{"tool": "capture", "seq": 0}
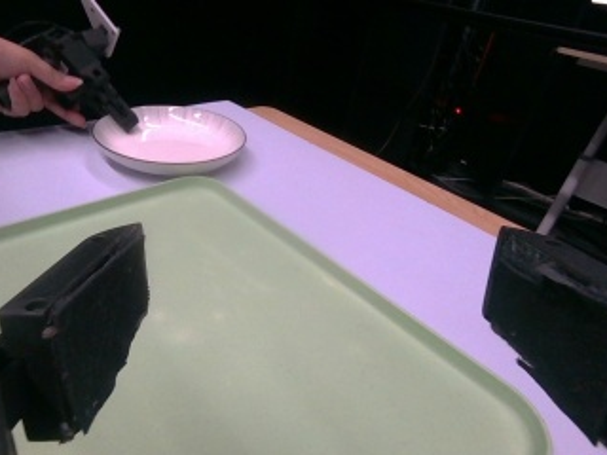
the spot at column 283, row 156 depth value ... 555 millimeters
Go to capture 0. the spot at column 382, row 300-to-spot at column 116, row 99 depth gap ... 164 millimeters
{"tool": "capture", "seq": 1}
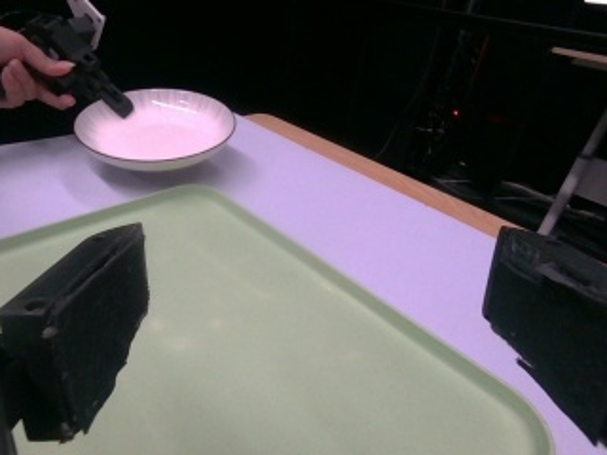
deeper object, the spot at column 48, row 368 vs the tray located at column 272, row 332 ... the tray located at column 272, row 332
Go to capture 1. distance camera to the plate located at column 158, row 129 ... 515 millimeters
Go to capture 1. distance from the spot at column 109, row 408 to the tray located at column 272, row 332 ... 116 millimeters
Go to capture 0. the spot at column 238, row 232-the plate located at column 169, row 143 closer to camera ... the spot at column 238, row 232
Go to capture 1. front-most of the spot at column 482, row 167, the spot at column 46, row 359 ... the spot at column 46, row 359
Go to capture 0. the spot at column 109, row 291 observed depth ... 72 millimeters
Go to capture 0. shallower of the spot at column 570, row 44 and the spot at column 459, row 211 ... the spot at column 459, row 211
